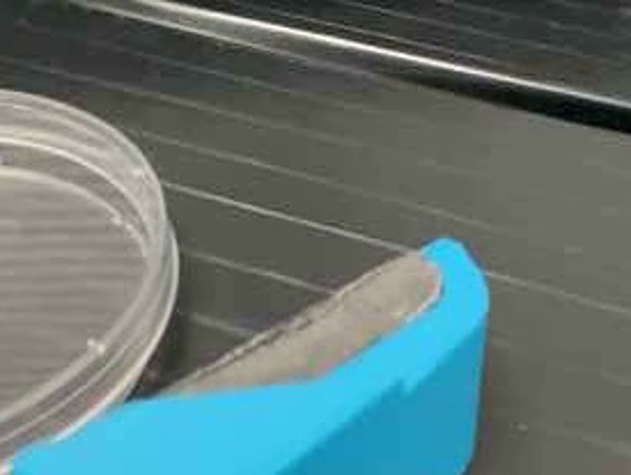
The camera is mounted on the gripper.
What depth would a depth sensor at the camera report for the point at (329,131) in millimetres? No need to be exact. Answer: 204 mm
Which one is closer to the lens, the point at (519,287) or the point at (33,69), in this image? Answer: The point at (519,287)
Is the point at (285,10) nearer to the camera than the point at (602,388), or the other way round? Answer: The point at (602,388)
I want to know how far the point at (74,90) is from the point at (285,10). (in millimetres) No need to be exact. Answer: 53 mm
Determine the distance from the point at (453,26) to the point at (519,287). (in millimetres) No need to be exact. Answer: 80 mm
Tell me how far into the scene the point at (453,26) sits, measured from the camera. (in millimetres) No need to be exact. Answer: 227 mm
